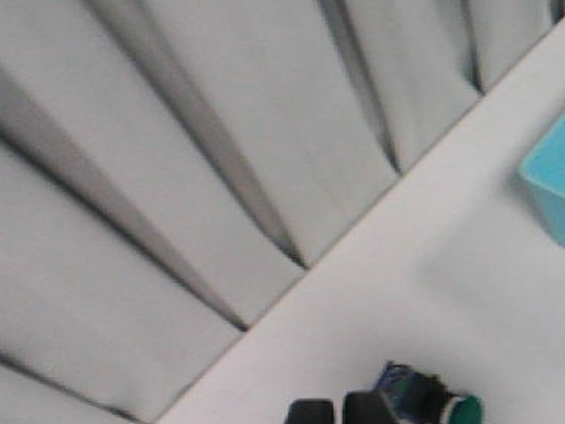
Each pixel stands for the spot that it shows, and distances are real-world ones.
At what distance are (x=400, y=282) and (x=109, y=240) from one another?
0.856 feet

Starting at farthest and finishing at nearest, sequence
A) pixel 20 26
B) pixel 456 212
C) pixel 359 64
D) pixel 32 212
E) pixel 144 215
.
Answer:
pixel 456 212, pixel 359 64, pixel 144 215, pixel 32 212, pixel 20 26

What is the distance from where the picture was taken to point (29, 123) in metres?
0.430

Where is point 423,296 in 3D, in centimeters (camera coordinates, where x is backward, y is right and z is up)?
(-62.8, 12.1, -7.2)

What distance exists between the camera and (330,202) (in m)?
0.642

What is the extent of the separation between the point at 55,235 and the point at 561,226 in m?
0.361

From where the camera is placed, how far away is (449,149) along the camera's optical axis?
2.304 feet

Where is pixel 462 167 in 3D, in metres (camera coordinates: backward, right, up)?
(-0.683, 0.168, 0.042)

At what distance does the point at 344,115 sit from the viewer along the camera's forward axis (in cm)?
58.4

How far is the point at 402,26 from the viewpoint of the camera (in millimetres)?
569

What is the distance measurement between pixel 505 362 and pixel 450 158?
21.5 cm

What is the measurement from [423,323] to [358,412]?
0.524 m

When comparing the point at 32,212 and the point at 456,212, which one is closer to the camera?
the point at 32,212

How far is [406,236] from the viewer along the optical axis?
667 mm

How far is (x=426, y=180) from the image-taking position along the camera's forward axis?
69.3 cm

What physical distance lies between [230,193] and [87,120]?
14.5cm

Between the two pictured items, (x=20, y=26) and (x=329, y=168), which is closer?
(x=20, y=26)

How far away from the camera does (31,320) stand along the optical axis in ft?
1.677

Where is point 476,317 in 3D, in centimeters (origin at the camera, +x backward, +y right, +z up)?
(-59.5, 15.9, -8.6)

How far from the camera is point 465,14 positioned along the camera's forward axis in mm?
644

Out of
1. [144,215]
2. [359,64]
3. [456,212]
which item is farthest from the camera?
[456,212]

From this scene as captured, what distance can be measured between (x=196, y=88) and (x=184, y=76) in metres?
0.011

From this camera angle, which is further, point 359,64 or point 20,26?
point 359,64
